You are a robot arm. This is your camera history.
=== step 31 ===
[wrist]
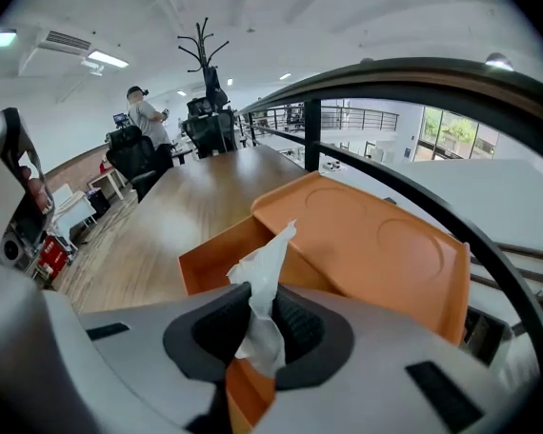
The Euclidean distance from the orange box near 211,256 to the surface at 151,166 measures 62 inches.
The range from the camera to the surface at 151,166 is 45 inches.
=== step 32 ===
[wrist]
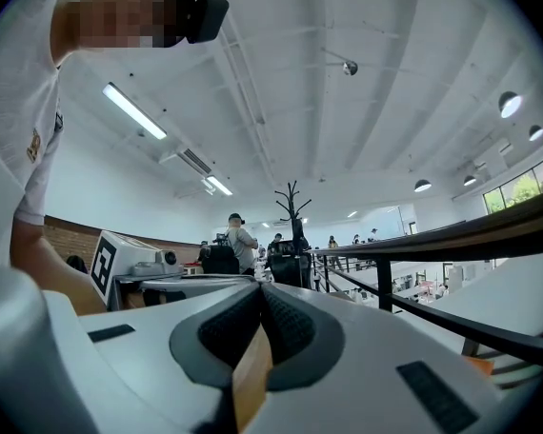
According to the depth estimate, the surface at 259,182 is 209 inches from the camera.
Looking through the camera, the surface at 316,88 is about 90 inches away.
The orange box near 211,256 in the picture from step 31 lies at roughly 8 inches from the camera.
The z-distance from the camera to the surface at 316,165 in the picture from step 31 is 24 inches.
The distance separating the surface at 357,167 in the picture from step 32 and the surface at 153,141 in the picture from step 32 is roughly 262 inches.
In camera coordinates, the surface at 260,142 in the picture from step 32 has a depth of 128 inches.
